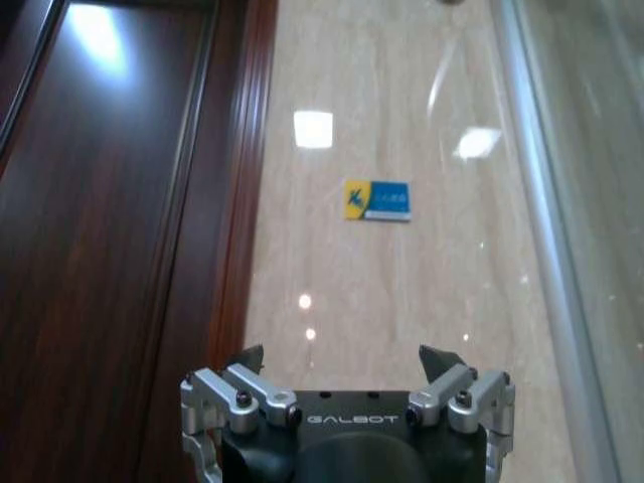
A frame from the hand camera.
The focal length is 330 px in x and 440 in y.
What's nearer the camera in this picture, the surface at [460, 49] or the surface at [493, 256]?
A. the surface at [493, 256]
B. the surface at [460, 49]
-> A
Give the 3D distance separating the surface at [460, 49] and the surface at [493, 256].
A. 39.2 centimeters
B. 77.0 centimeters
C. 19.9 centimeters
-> A
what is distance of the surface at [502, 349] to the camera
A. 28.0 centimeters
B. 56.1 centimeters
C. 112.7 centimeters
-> B
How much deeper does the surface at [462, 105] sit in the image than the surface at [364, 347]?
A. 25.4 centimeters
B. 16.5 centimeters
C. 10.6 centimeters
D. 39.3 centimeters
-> B
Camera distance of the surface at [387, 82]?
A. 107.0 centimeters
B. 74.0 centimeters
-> B
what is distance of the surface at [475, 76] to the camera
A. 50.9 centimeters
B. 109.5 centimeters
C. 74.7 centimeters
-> C
